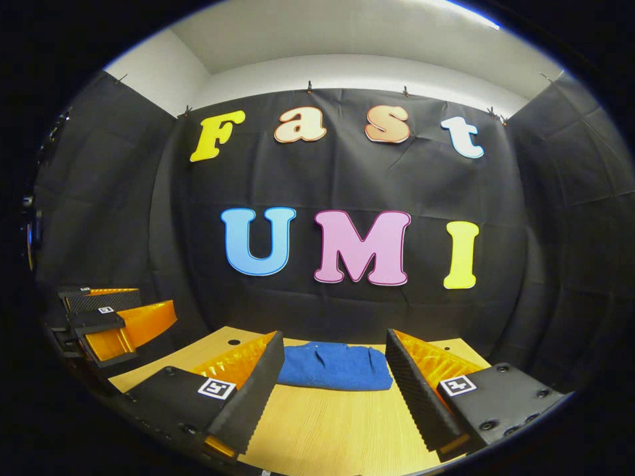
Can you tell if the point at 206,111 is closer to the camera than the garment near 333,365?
no

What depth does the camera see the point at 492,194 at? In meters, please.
0.682 m

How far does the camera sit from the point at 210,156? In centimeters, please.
86.0 cm

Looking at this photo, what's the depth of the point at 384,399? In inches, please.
15.5 in

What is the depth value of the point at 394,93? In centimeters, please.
78.4 cm

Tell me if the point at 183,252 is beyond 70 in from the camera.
no

